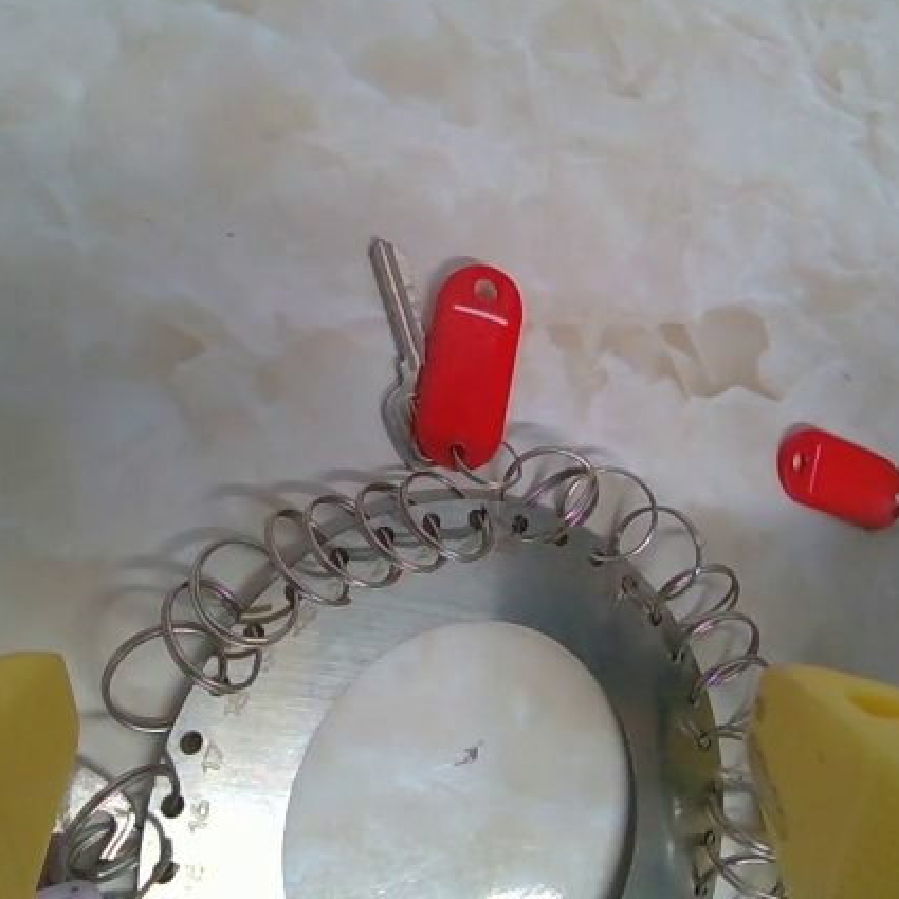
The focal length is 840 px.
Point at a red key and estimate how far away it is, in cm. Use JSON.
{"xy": [466, 379], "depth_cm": 19.0}
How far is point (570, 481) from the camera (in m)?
0.20
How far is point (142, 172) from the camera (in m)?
0.17
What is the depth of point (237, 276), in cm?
17.8
